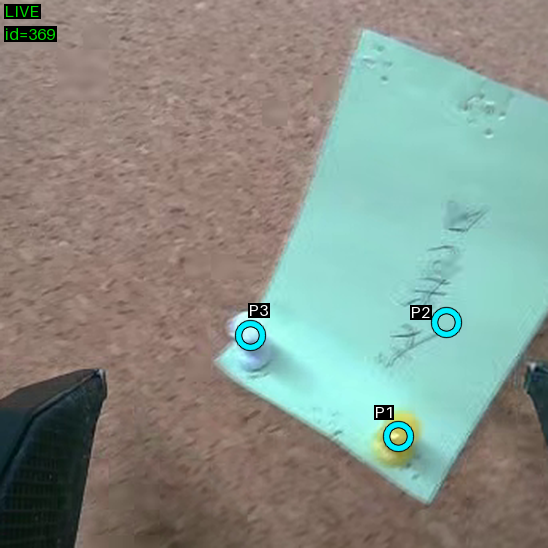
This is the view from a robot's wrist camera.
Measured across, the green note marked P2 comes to 5.4 centimeters.
